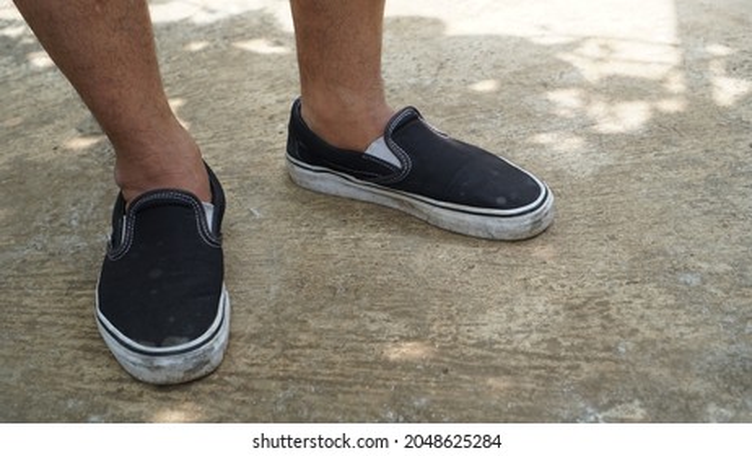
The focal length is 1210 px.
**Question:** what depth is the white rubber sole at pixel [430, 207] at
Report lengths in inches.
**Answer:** Roughly 47.2in

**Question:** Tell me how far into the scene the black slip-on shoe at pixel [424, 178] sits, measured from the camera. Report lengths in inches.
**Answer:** Roughly 47.1in

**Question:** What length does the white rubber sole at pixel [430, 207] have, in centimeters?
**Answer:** Roughly 25.6cm

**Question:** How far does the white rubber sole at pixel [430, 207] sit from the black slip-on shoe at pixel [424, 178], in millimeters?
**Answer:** Roughly 30mm

